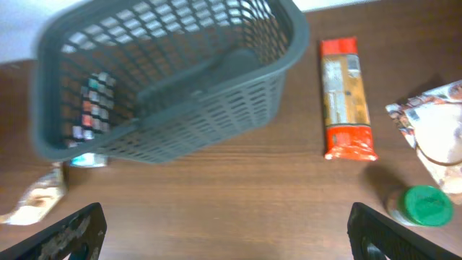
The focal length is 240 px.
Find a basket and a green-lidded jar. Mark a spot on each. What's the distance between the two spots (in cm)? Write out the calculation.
Basket: pixel (180, 61), depth: about 61.7 cm
Green-lidded jar: pixel (419, 205), depth: about 37.9 cm
Difference across the image: about 53.3 cm
Depth difference = 61.7 - 37.9 = 23.8 cm
Distance = sqrt(difference across the image^2 + depth difference^2) = sqrt(53.3^2 + 23.8^2) = 58.4 cm
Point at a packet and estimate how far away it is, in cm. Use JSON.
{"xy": [349, 133], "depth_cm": 49.4}
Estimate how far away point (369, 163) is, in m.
0.492
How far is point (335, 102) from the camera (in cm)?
52.3
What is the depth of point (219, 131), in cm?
47.7
